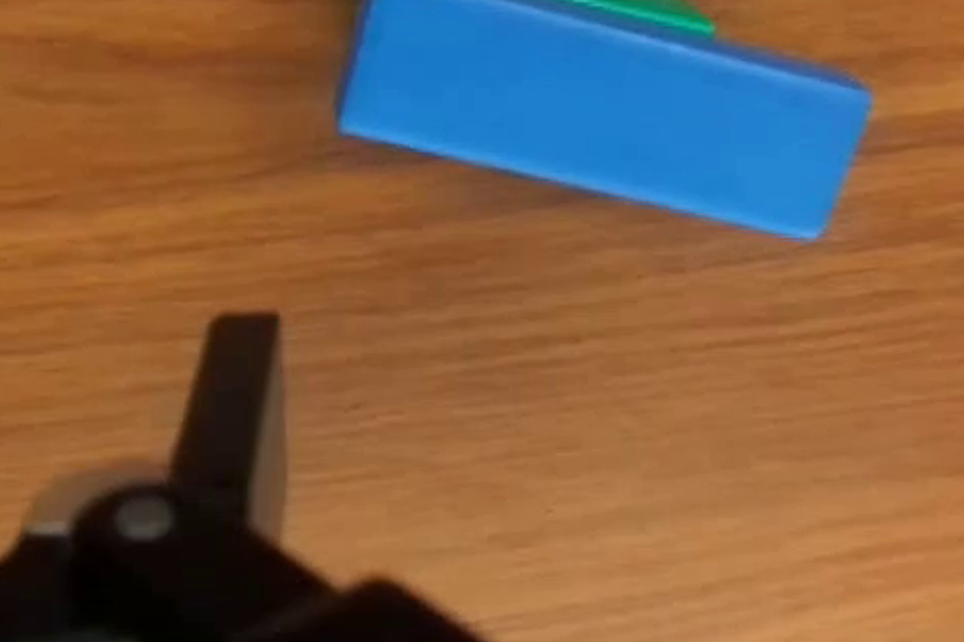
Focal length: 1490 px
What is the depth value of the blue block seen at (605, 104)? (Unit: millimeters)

248 millimetres

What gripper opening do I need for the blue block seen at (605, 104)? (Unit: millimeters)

29 millimetres

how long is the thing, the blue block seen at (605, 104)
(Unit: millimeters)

87 millimetres

